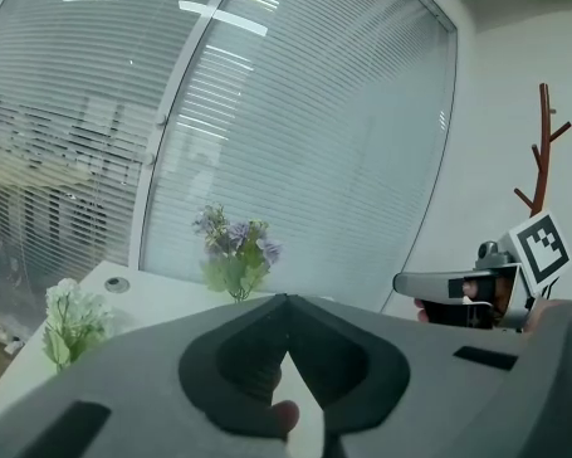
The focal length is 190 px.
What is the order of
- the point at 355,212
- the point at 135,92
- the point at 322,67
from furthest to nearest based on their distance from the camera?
the point at 355,212
the point at 322,67
the point at 135,92

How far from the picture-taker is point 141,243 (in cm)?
48.6

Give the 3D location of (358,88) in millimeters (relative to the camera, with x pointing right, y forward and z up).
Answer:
(255, 520, 476)

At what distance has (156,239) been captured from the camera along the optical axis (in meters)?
0.504

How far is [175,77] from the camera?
0.356 m

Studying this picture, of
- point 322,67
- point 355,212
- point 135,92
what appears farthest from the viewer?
point 355,212

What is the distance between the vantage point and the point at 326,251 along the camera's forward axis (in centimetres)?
68.8

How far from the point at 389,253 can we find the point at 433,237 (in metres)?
0.241

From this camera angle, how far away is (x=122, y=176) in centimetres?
41.2

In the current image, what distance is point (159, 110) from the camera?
37.5cm

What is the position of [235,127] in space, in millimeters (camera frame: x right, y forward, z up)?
(-140, 466, 277)

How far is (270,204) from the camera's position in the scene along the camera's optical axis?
1.869 feet

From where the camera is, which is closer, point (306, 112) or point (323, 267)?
point (306, 112)

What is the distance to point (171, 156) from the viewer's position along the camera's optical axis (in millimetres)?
441

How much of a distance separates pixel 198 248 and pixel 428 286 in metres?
0.561

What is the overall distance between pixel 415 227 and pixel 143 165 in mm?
1086

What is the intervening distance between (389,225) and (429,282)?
65.3 cm

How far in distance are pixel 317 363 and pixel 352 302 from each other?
849 mm

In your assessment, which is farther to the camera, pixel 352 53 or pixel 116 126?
pixel 352 53

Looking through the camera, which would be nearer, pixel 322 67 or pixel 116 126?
pixel 116 126

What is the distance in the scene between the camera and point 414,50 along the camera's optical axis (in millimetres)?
520

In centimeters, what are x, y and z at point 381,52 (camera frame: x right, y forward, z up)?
(37.2, 49.1, 66.1)

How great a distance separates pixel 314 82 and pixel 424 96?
1.835 ft
